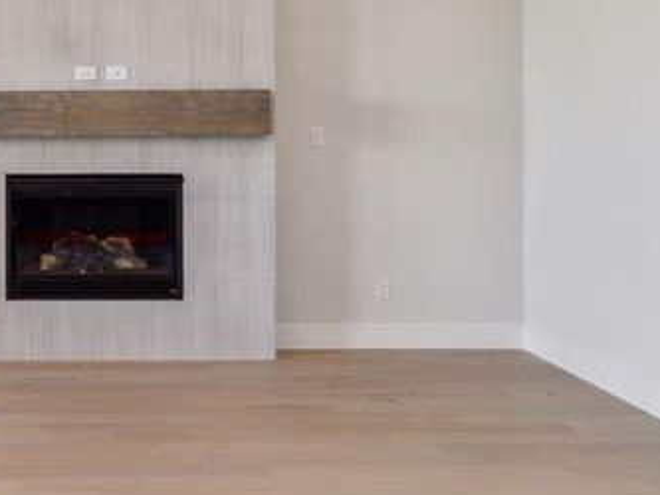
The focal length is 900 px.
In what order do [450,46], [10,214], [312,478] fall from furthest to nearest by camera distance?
[450,46], [10,214], [312,478]

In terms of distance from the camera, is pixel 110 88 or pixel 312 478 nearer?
pixel 312 478

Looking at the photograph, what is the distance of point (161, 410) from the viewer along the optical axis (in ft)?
13.2

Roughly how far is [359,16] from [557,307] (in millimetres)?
1896

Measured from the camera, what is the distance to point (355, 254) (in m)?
5.37

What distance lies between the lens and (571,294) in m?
5.14

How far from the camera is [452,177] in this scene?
17.9 ft

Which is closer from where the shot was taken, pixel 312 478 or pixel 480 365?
pixel 312 478

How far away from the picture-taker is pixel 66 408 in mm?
3946

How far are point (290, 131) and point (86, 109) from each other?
122cm

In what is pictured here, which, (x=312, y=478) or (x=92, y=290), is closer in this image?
(x=312, y=478)

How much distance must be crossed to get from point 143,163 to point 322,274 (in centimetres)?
124

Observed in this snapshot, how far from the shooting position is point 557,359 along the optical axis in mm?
5269

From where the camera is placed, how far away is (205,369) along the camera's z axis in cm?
475

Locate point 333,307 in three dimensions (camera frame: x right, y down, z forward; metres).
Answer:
(-0.01, 0.33, 5.37)

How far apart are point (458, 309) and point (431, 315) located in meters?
0.16

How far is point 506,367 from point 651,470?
1444 millimetres

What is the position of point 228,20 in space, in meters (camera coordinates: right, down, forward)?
(-0.53, -1.22, 4.74)

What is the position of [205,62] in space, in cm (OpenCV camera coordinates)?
(-66, -99, 473)

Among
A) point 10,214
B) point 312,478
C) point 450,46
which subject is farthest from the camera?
point 450,46

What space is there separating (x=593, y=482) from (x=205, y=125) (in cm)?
237

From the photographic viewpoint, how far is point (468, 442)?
3.91 m

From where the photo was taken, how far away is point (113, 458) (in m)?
3.40
